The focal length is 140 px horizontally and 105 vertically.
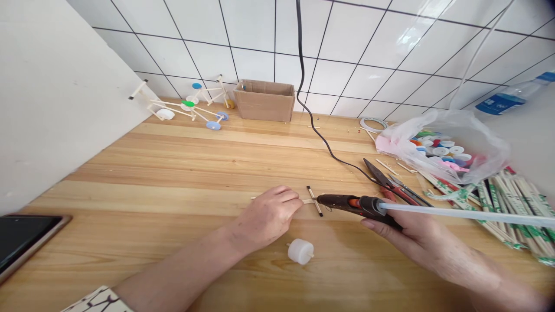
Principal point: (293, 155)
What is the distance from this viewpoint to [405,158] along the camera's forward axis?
1.095ft

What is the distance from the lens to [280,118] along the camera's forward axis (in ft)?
1.320

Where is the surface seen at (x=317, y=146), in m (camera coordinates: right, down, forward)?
(0.063, -0.032, 0.359)

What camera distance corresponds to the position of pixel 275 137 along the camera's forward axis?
14.33 inches

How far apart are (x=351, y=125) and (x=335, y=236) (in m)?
0.401

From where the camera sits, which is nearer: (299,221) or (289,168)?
(299,221)

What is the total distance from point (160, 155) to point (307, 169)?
1.034 feet

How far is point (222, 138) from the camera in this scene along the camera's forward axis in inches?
13.54

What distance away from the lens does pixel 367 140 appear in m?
0.405

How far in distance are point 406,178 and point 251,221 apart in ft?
1.180

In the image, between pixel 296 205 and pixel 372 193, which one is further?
pixel 372 193

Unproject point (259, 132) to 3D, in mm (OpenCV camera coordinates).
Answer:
(-93, -89, 376)

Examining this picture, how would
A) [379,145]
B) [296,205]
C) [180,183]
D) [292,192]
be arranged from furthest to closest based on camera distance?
[379,145]
[180,183]
[292,192]
[296,205]

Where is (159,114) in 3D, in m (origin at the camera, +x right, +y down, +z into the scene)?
(-0.333, -0.139, 0.338)

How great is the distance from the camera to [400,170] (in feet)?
1.109

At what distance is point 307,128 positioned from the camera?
1.340ft

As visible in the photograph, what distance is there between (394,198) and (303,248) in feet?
0.701

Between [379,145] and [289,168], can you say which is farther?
[379,145]

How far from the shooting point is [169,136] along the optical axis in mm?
325

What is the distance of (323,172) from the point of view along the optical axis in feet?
1.010

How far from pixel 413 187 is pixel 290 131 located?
13.68 inches

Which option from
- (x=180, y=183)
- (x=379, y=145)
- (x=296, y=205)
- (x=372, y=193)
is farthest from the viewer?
(x=379, y=145)

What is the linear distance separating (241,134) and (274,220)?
288 mm
